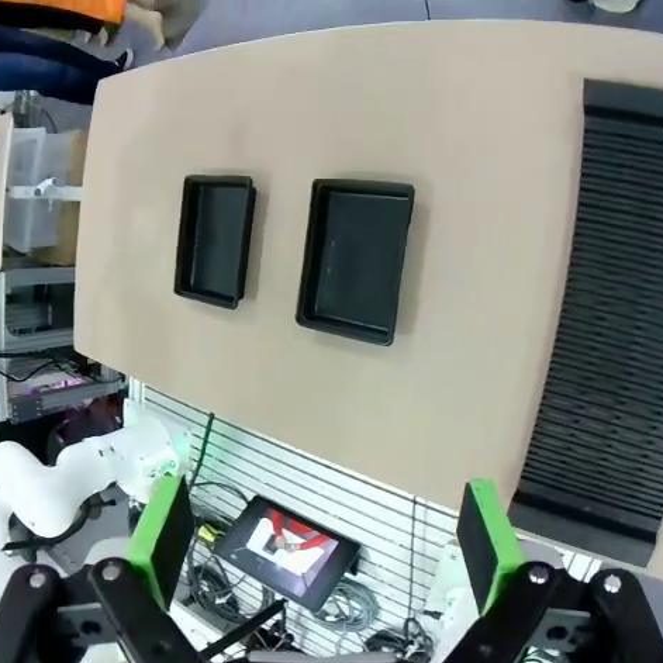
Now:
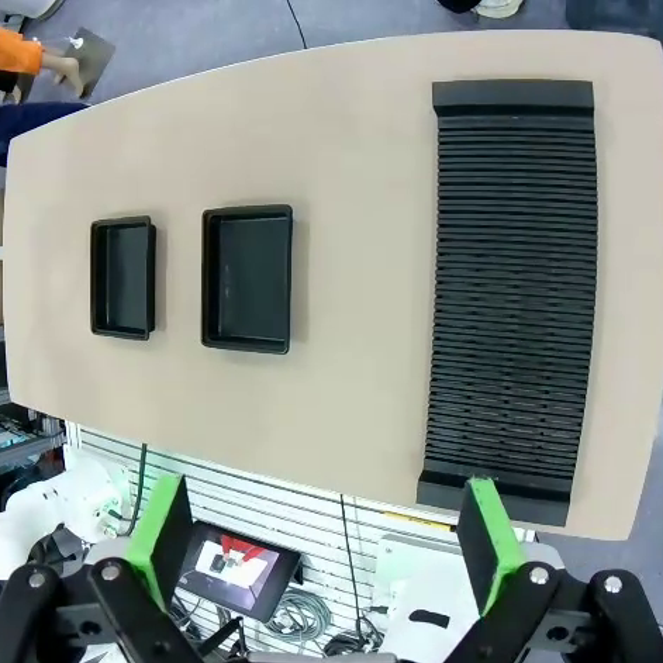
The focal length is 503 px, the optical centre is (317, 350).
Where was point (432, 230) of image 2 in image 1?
[565, 237]
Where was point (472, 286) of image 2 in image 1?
[599, 304]
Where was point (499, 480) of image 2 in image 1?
[591, 510]
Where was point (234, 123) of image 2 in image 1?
[355, 89]
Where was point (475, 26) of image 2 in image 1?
[594, 18]
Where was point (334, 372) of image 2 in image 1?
[436, 371]
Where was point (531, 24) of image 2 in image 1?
[647, 24]
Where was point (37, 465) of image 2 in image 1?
[89, 407]
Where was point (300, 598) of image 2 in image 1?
[351, 589]
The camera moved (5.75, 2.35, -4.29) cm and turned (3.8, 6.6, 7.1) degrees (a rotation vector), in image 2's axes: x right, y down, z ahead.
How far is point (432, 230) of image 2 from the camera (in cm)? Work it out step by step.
Same point in image 1: (565, 237)
Lens distortion: too large to triangulate
Depth by eye ≈ 56.3 cm
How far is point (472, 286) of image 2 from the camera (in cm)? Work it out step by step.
Same point in image 1: (599, 304)
Lens distortion: too large to triangulate
Depth by eye ≈ 53.3 cm
